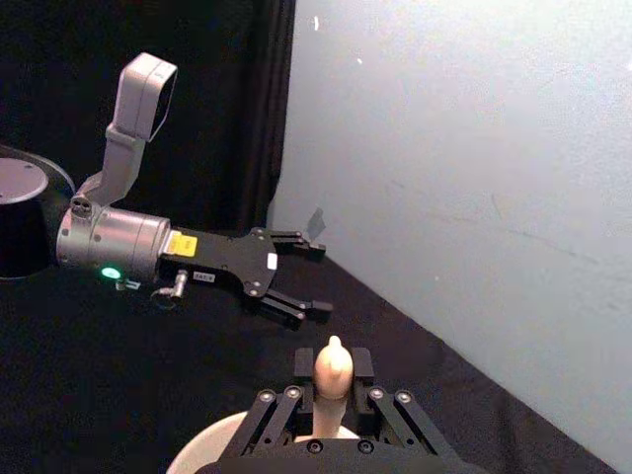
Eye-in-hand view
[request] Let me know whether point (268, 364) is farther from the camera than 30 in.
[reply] no
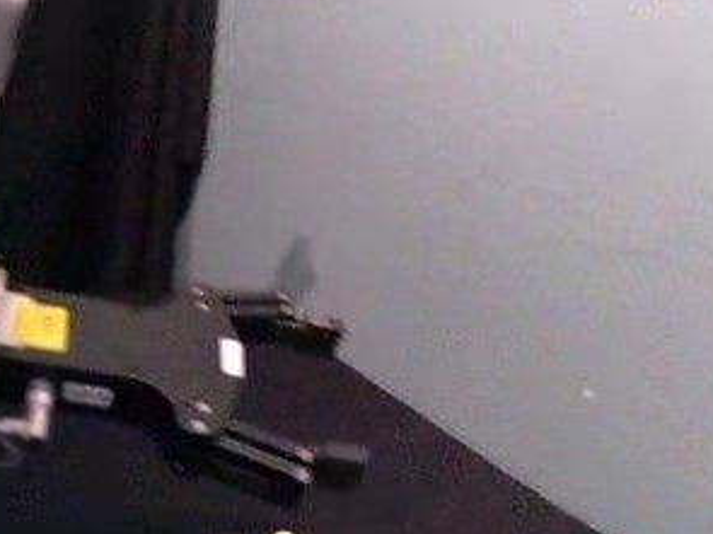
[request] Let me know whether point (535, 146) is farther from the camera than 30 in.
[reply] no
